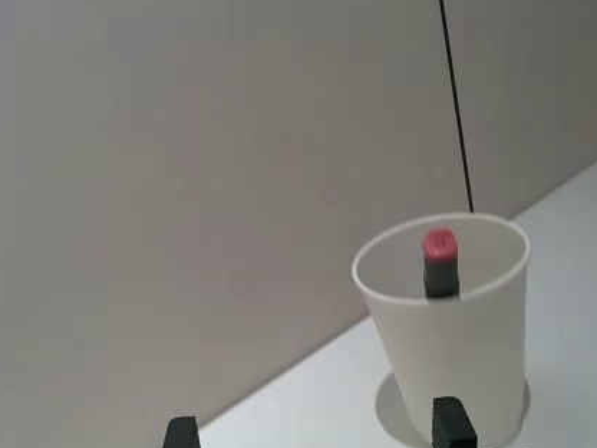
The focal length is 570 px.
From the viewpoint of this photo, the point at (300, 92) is 35 centimeters away.
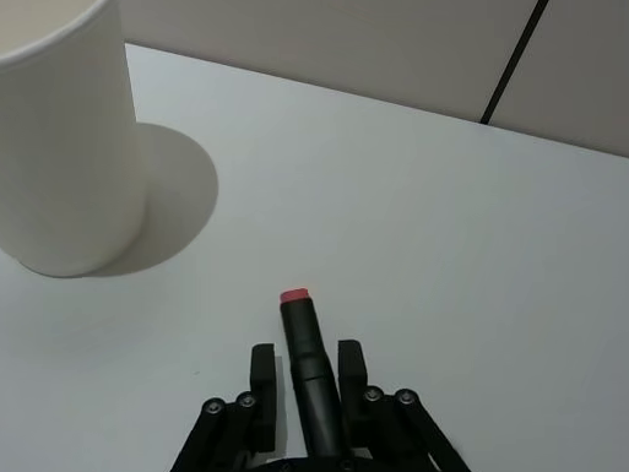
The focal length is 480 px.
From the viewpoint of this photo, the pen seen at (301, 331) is 16 centimeters away.
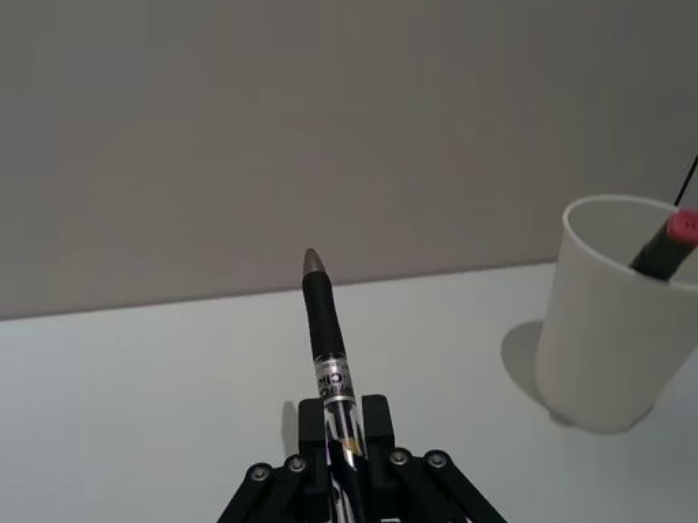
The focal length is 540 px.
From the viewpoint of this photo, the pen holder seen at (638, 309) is 24 centimeters away.
